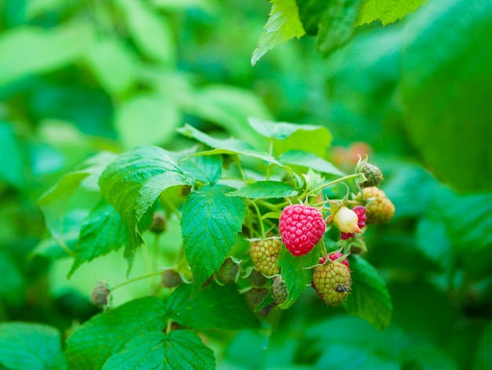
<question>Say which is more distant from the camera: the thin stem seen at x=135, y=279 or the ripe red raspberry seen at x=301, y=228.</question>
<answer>the thin stem</answer>
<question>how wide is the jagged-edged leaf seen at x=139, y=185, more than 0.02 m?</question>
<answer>yes</answer>
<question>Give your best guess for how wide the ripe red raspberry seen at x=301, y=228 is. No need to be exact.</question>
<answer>0.02 m</answer>
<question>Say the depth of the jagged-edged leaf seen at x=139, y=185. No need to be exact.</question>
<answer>0.32 m</answer>
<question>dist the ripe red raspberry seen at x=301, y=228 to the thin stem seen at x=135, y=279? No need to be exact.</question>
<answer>0.09 m</answer>
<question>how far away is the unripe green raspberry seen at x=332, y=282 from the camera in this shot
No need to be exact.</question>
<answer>0.30 m</answer>
